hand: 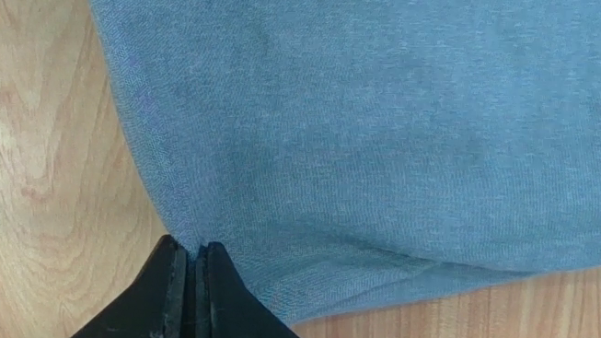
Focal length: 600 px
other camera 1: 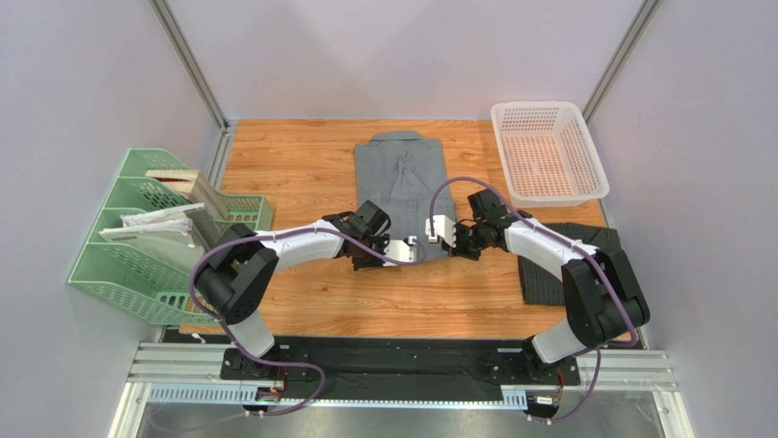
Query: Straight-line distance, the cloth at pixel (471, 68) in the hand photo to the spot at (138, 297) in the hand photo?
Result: It's about 128 mm.
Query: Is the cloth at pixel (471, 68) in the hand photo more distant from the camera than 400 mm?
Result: No.
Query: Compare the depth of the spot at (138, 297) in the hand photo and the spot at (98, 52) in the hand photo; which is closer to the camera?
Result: The closer one is the spot at (138, 297) in the hand photo.
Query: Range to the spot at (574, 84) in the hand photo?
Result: The depth is 201 mm.
